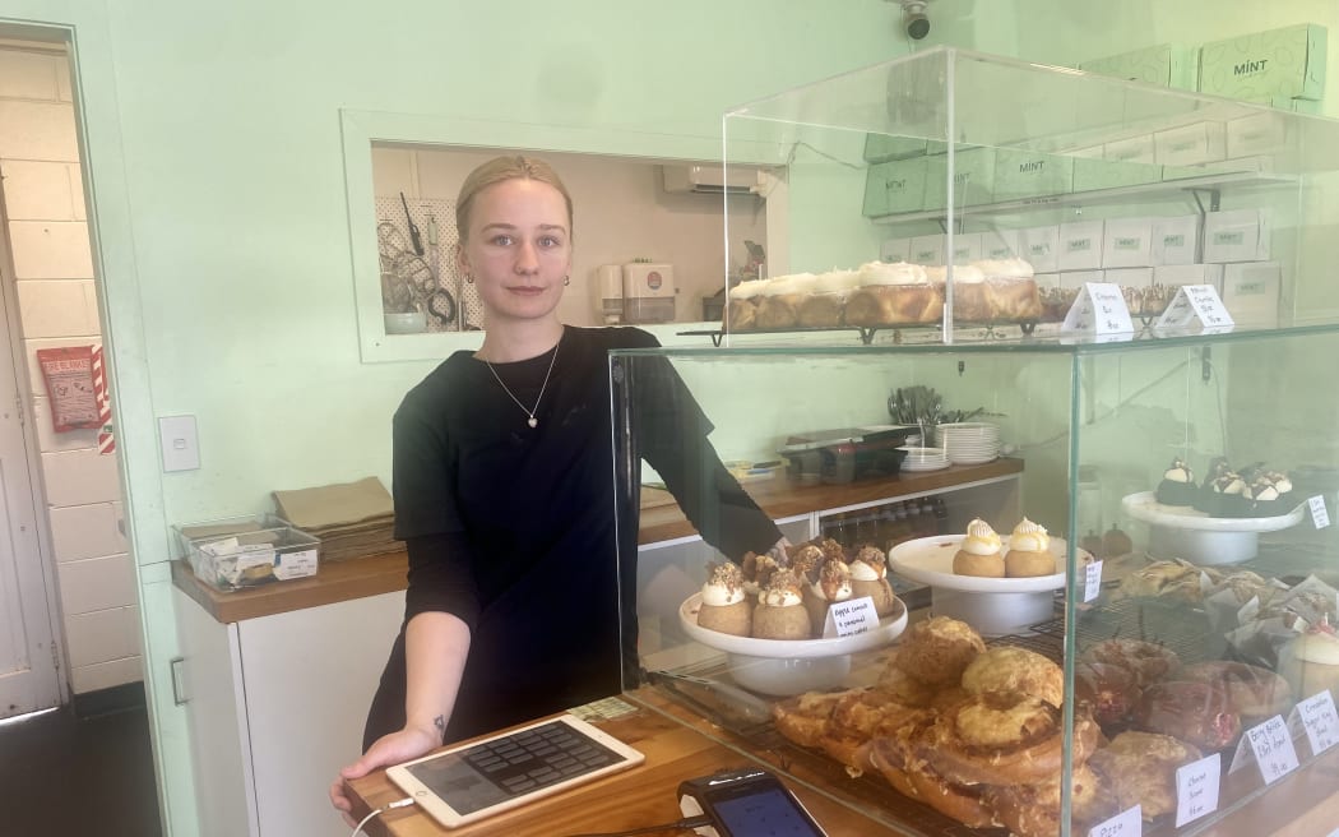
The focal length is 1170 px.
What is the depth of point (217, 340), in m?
2.41
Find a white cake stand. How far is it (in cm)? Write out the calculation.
Pixel: (788, 652)
Endpoints: (685, 630), (893, 639)
Size in the image = √((893 - 685)² + (639 - 630)²) = 208 px
Physical size ≈ 22.1 cm
Depth = focal length × physical size / size in the image = 1170 × 22.1 / 208 = 124.3 cm
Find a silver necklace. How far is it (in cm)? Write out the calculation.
Pixel: (541, 387)
Endpoints: (517, 406), (560, 341)
Size in the image = √((560 - 517)² + (406 - 341)²) = 78 px
Physical size ≈ 11.3 cm
Depth = focal length × physical size / size in the image = 1170 × 11.3 / 78 = 169.5 cm
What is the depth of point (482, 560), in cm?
168.3
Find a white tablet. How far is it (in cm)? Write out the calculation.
Pixel: (512, 768)
Endpoints: (404, 790), (626, 745)
Size in the image = √((626 - 404)² + (790 - 745)²) = 227 px
Physical size ≈ 24.5 cm
Depth = focal length × physical size / size in the image = 1170 × 24.5 / 227 = 126.3 cm
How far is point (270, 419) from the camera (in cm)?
248.4
